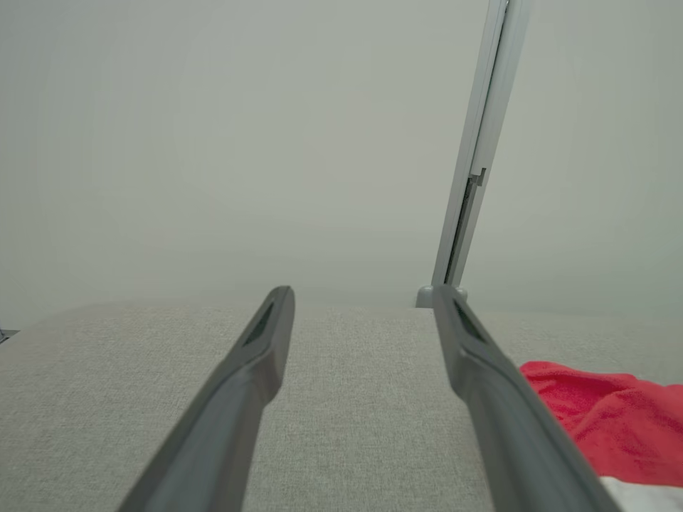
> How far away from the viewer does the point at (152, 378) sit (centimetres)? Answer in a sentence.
The point at (152, 378) sits 30.2 centimetres from the camera.
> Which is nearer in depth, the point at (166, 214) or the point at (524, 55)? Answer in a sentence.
Comparing the point at (166, 214) with the point at (524, 55), the nearer to the camera is the point at (524, 55).
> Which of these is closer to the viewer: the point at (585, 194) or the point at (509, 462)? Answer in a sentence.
Comparing the point at (585, 194) with the point at (509, 462), the nearer to the camera is the point at (509, 462).
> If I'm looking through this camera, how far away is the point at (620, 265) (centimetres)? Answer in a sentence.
The camera's distance to the point at (620, 265) comes out to 75.4 centimetres.
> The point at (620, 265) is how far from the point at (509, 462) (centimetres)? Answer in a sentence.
The real-world distance between the point at (509, 462) and the point at (620, 265) is approximately 93.3 centimetres.
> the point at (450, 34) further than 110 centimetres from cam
No
